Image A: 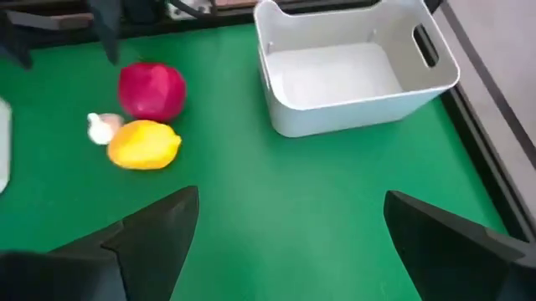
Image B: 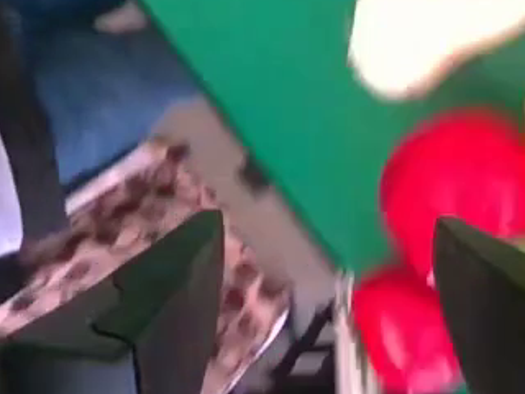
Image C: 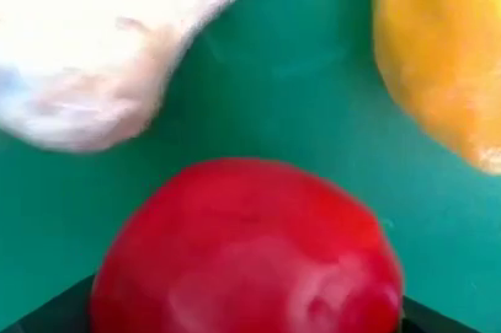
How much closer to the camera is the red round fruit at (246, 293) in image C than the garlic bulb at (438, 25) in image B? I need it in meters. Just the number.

0.127

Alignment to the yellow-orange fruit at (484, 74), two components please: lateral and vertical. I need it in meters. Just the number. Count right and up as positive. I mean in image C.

[0.039, 0.056]

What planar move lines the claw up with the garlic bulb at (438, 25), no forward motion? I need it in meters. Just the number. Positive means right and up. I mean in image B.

[0.047, 0.027]

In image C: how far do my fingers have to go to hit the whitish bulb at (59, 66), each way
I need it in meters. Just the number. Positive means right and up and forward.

[-0.035, 0.057, -0.022]

